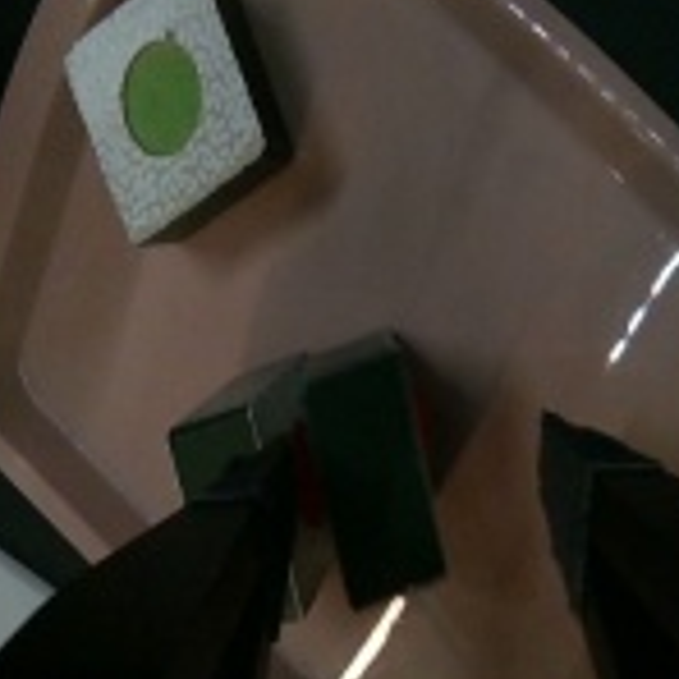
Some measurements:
Q1. Given the dark green block near <346, 484> and the pink tray near <621, 162>, return the one closer to the camera.
A1. The dark green block.

Q2. what is distance of point <594, 332> to the camera
In centimeters, please.
A2. 16.4 cm.

Q3. Next: the cut slice near <176, 98> or point <401, 676>, which is closer to the camera?
A3. The cut slice near <176, 98>.

Q4. In this picture, how far from the camera is point <566, 309> in centimeters?
A4. 16.5 cm.

Q5. For this image, determine the depth of point <607, 176>. In centimeters, please.
A5. 16.0 cm.

Q6. Distance of the pink tray near <621, 162> relative to the dark green block near <346, 484> in centimeters?
A6. 8.3 cm.

